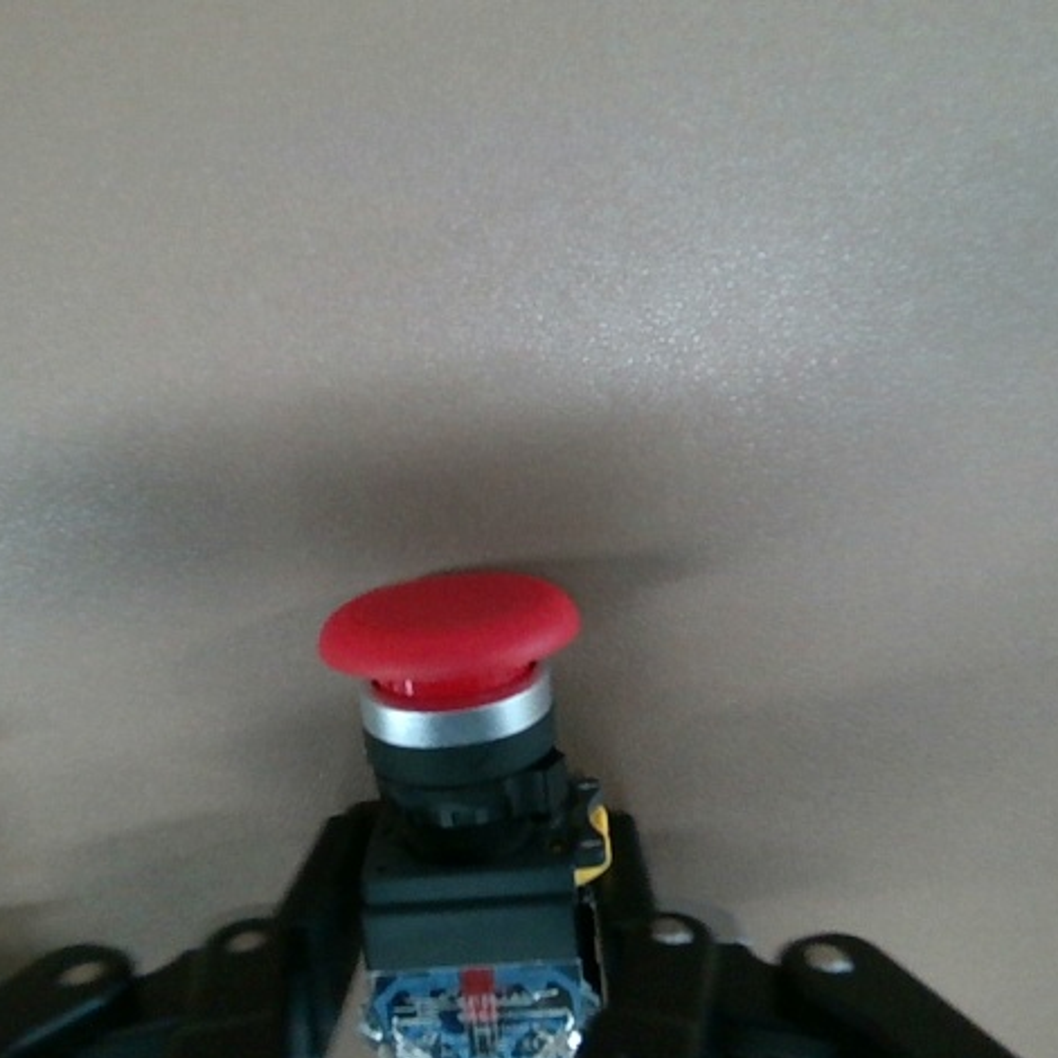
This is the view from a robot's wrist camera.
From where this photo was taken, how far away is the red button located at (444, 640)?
The depth is 12.5 cm.
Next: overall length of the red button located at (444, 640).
Somewhere around 3.7 cm.
